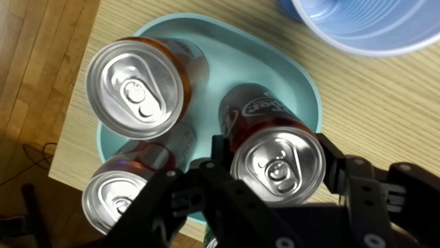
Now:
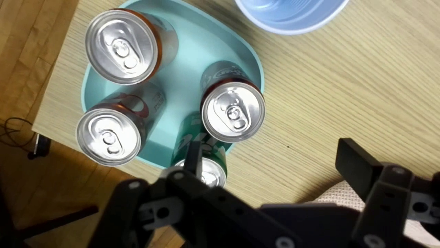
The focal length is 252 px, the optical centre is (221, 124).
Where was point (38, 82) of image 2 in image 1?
hidden
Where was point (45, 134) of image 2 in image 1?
[63, 180]
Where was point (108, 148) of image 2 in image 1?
hidden
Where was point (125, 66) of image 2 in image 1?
[141, 114]
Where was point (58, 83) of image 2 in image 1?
[74, 123]
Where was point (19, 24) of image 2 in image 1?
[53, 53]
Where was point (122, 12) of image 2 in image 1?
[133, 42]
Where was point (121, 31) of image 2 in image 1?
[133, 68]
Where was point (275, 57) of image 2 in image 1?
[332, 78]
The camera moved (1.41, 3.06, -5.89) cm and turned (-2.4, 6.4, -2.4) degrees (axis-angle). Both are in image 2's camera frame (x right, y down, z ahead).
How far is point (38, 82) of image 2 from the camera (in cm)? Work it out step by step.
In image 1: hidden, so can't triangulate
Depth ≈ 102.3 cm
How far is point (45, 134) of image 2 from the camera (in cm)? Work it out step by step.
In image 1: (63, 180)
Lens distortion: small
Corrected for the turn = (63, 180) rotated by (2.4, -6.4, 2.4) degrees = (20, 165)
Disparity in y = 165 − 134 = 31 px
Pixels from centre = 165 − 124 = 41 px
Depth = (focal length × move down − pixels from centre × move ahead) ÷ disparity = (252 × 3.06 − 41 × (-5.89)) ÷ 31 = (771.12 − (-241.49)) ÷ 31 = 1012.61 ÷ 31 = 32.7 cm
